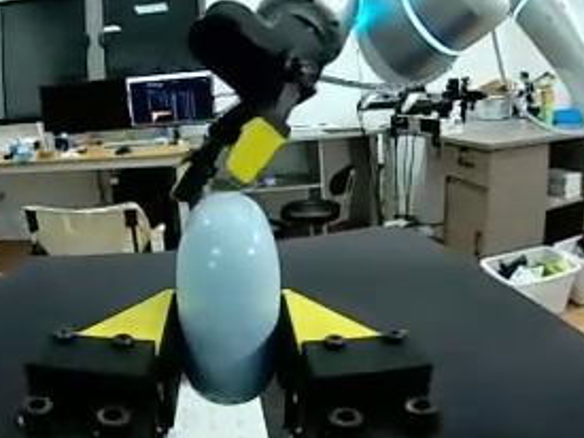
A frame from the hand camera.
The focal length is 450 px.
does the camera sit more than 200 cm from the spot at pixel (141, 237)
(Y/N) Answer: N.
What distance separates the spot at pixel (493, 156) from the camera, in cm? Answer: Roughly 172.2 cm.
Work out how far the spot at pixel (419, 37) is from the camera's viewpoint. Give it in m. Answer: Roughly 0.417 m.
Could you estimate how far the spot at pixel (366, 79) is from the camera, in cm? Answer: Roughly 299.8 cm.
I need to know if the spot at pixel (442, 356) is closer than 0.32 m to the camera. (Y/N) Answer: N.
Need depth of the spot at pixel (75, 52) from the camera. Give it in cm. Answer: Roughly 266.0 cm.
